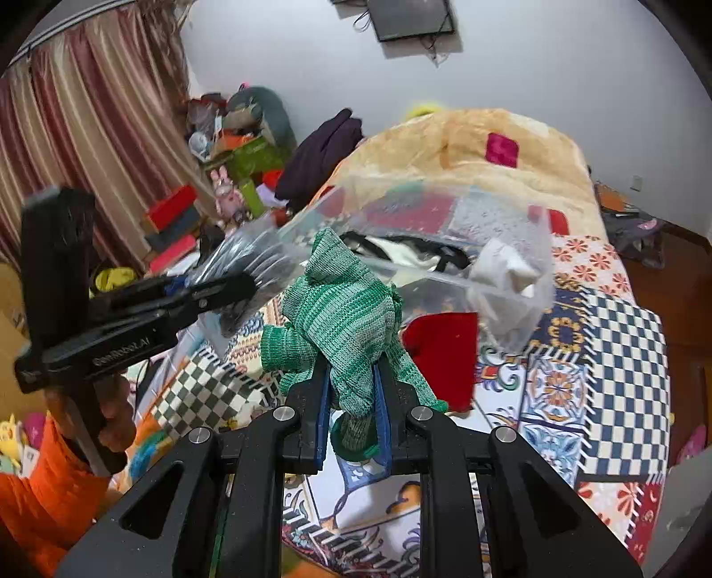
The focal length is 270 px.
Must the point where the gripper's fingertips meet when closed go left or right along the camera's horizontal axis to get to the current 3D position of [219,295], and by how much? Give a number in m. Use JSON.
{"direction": "left", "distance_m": 0.079}

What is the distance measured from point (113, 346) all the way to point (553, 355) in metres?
0.31

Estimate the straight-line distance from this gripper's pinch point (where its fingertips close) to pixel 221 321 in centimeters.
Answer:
9.7

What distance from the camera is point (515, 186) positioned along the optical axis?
470mm

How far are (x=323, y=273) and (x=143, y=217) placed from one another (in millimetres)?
1272

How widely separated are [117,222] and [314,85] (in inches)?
58.98

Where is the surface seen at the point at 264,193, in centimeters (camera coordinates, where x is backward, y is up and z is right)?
(-115.2, 46.5, -38.0)

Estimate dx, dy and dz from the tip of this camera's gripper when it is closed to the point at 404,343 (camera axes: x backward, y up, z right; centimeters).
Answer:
(-9.0, -0.2, 4.5)

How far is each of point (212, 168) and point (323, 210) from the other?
1655 mm

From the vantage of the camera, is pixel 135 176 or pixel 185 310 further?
pixel 135 176

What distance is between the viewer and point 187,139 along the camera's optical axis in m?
1.57

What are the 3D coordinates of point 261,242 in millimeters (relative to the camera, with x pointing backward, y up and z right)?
(-173, 34, -57)

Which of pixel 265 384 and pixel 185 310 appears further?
pixel 265 384

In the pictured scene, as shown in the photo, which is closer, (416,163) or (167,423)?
(167,423)

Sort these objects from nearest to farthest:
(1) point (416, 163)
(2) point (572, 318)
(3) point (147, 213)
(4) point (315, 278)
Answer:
(4) point (315, 278) → (2) point (572, 318) → (1) point (416, 163) → (3) point (147, 213)

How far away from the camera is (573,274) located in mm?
300

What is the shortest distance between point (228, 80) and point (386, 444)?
2282 millimetres

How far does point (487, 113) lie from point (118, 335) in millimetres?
832

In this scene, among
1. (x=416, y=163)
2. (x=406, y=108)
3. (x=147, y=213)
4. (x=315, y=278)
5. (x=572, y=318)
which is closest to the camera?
(x=315, y=278)

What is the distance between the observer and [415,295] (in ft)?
0.72

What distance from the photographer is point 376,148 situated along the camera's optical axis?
71.5 centimetres

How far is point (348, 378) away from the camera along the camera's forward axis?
0.326 feet

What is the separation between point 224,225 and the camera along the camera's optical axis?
114.1 cm

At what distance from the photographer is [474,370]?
0.606 feet

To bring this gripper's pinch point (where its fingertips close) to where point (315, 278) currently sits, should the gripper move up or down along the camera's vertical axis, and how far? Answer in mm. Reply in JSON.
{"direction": "up", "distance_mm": 44}

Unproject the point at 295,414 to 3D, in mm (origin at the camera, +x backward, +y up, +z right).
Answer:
(-75, -35, -16)

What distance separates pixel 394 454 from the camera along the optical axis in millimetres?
65
